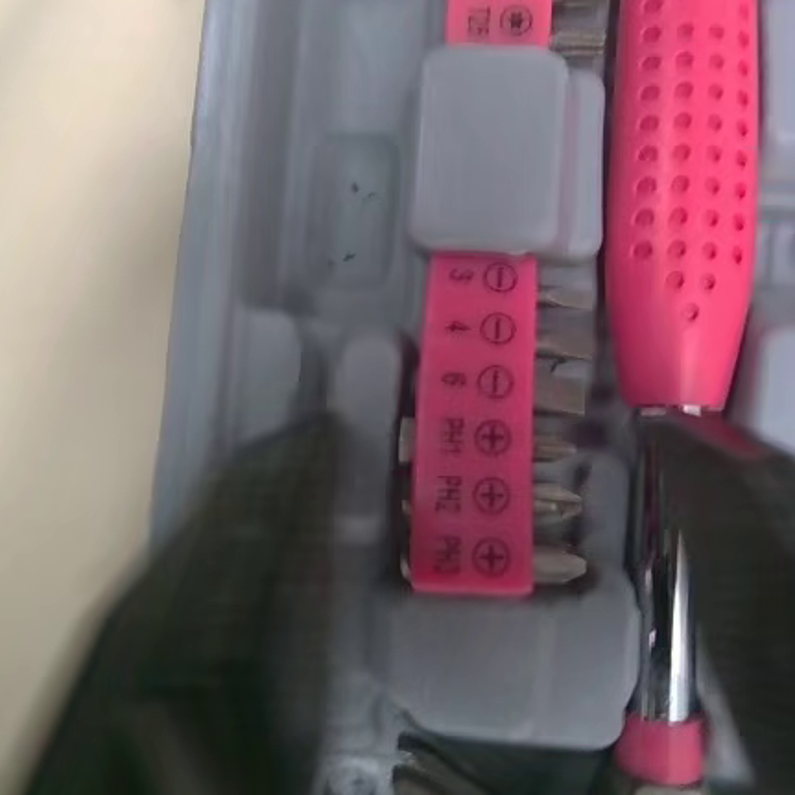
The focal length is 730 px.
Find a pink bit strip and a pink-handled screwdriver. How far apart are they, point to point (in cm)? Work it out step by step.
Pink bit strip: at (474, 465), depth ~ 9.8 cm
Pink-handled screwdriver: at (677, 187), depth ~ 10.1 cm
Offset across the image ~ 4.8 cm
Depth offset = 10.1 - 9.8 = 0.3 cm
Total distance = sqrt(offset across the image**2 + depth offset**2) = sqrt(4.8**2 + 0.3**2) = 4.8 cm
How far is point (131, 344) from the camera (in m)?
0.111
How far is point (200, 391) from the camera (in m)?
0.102
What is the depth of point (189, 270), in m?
0.104
